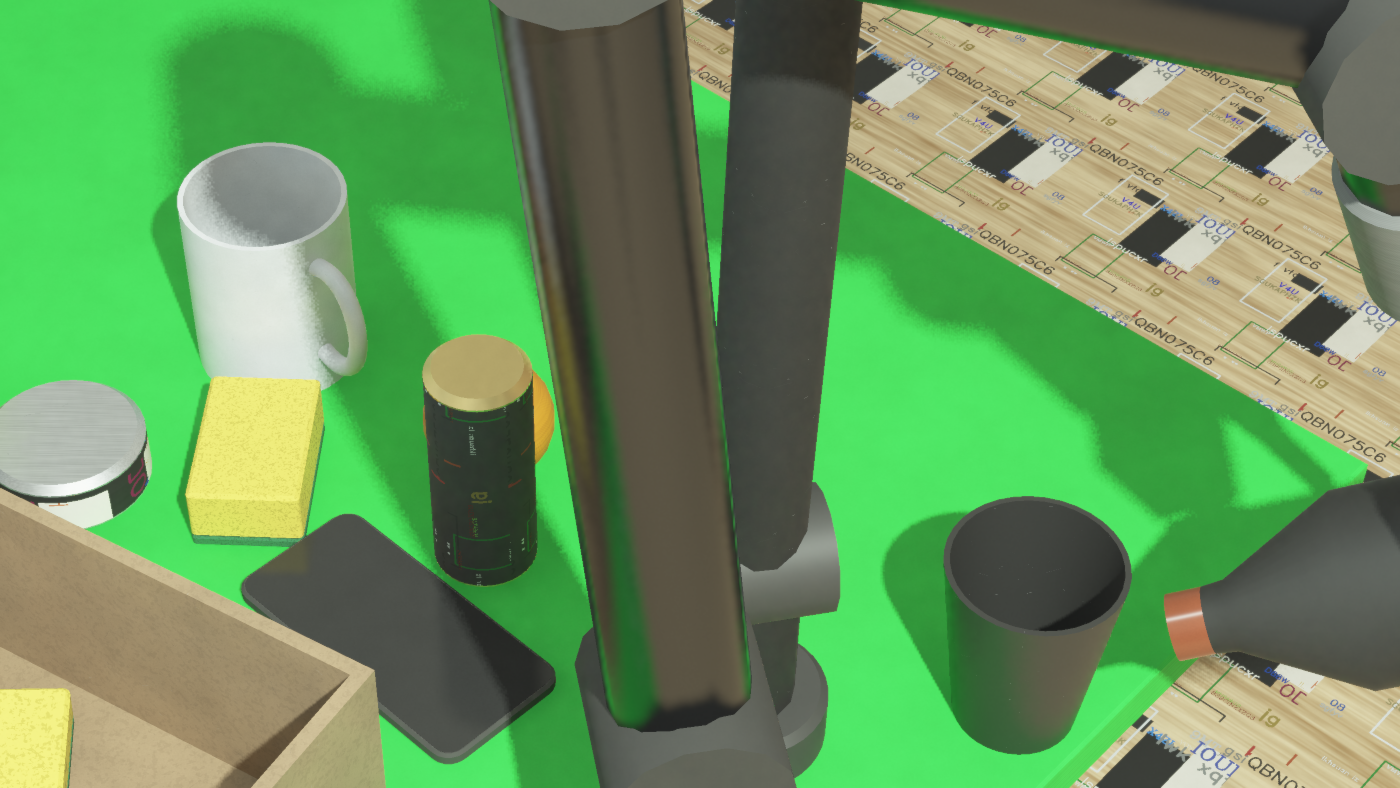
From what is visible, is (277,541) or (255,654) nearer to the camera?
(255,654)

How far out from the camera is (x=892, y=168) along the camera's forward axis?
9.140ft

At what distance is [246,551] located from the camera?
135.0 cm

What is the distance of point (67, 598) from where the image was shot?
1230 millimetres

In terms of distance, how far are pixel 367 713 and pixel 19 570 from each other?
0.203 meters

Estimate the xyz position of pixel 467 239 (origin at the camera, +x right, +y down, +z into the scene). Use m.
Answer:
(-0.136, -0.090, 1.529)

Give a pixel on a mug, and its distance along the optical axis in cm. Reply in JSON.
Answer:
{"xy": [277, 286], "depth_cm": 137.2}

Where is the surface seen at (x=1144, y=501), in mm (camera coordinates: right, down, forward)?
(236, 57, 1391)

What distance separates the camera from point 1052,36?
82.1 cm

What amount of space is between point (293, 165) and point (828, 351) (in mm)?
313

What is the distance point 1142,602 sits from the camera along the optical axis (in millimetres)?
1340

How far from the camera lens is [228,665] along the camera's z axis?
1.190m

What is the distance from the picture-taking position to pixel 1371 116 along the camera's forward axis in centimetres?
83.6

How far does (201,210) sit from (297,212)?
56 millimetres

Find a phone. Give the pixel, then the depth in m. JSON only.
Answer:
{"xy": [403, 635], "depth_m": 1.302}

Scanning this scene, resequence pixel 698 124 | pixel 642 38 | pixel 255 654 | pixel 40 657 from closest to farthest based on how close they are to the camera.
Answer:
pixel 642 38, pixel 255 654, pixel 40 657, pixel 698 124

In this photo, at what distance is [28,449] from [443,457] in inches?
9.21

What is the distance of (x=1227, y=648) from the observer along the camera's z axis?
1132 millimetres
